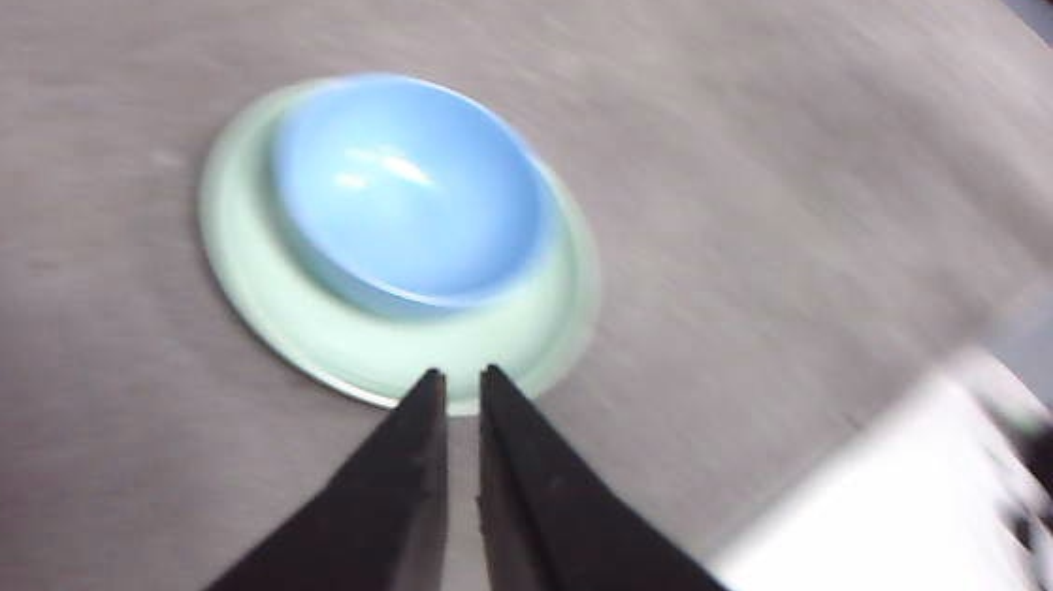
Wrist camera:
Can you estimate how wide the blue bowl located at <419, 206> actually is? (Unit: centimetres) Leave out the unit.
13.7
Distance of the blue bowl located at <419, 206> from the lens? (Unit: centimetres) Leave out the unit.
46.6
